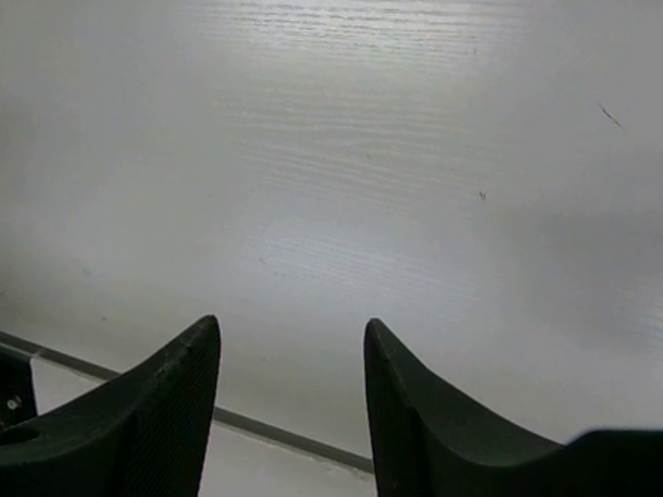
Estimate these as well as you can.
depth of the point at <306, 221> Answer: About 14.4 inches.
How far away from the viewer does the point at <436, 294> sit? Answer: About 13.7 inches.
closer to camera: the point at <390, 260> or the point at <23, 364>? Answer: The point at <390, 260>.
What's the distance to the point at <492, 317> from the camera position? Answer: About 13.4 inches.
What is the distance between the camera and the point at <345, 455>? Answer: About 16.1 inches.
